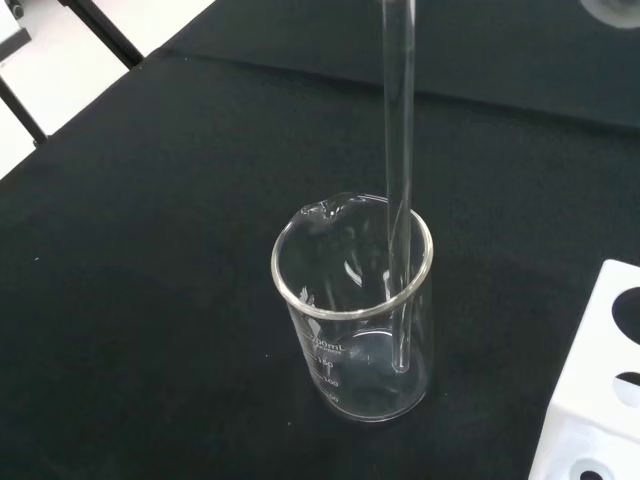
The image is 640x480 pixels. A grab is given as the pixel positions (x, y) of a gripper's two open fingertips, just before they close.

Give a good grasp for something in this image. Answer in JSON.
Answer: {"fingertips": [[260, 307], [455, 271]]}

